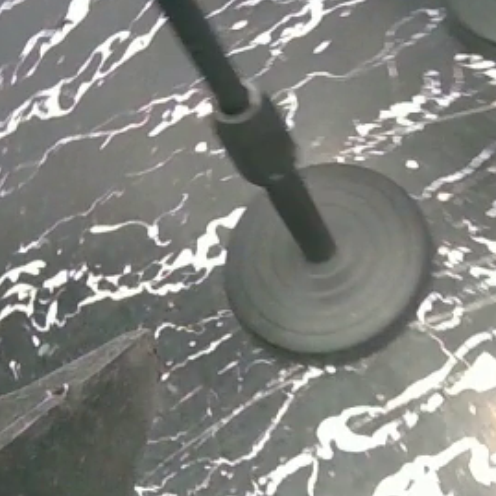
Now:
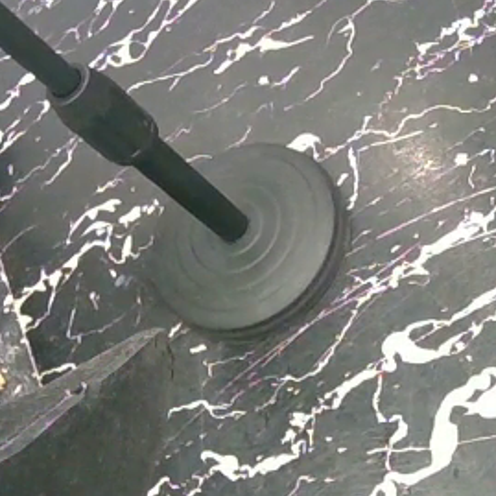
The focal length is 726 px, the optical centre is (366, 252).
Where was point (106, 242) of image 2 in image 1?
[28, 307]
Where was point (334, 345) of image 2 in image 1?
[270, 429]
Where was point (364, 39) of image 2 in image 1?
[304, 114]
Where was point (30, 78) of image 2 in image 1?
out of view
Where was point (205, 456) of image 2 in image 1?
out of view
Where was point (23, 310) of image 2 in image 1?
out of view
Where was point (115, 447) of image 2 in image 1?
on the gripper
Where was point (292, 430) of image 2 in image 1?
out of view
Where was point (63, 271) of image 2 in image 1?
out of view
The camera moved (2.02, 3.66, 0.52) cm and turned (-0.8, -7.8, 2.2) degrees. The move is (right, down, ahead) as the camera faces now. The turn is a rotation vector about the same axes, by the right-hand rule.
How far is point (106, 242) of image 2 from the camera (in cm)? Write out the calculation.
In image 1: (28, 307)
Lens distortion: small
Without the rotation = (28, 307) rotated by (0.8, 7.8, -2.2) degrees = (144, 305)
Shift in y = 305 − 242 = 63 px
Pixels from centre = 305 − 252 = 53 px
Depth = (focal length × move down − pixels from centre × move ahead) ÷ shift = (726 × 3.66 − 53 × 0.52) ÷ 63 = (2657.16 − 27.56) ÷ 63 = 2629.6 ÷ 63 = 41.7 cm
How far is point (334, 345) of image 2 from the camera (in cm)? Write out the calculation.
In image 1: (270, 429)
Lens distortion: small
Without the rotation = (270, 429) rotated by (0.8, 7.8, -2.2) degrees = (376, 419)
Shift in y = 419 − 345 = 74 px
Pixels from centre = 419 − 252 = 167 px
Depth = (focal length × move down − pixels from centre × move ahead) ÷ shift = (726 × 3.66 − 167 × 0.52) ÷ 74 = (2657.16 − 86.84) ÷ 74 = 2570.32 ÷ 74 = 34.7 cm
